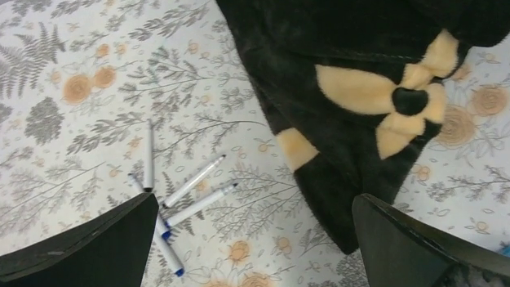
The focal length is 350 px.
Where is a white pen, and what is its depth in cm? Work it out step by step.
Location: (191, 182)
Endpoints: (164, 206), (224, 155)
Size in pixels = √((224 − 164)² + (206 − 155)²) = 79 px
Actual size ≈ 8.3 cm
Distance from the camera = focal length × actual size / size in pixels = 350 × 8.3 / 79 = 36.8 cm
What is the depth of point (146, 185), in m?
0.381
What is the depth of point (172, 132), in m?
0.397
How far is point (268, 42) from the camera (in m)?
0.348
